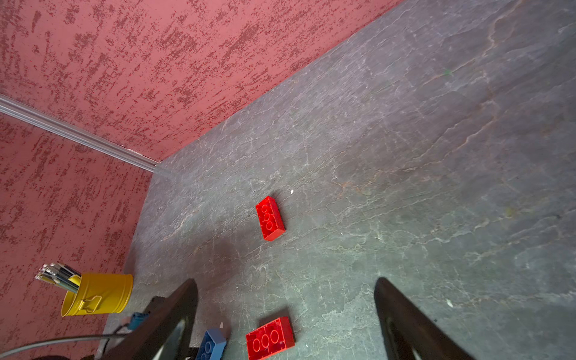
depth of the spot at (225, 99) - 55.4 centimetres
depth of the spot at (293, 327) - 27.0 centimetres
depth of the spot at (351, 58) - 38.3 centimetres
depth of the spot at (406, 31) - 33.0 centimetres
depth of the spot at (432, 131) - 25.4 centimetres
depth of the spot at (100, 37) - 41.4 centimetres
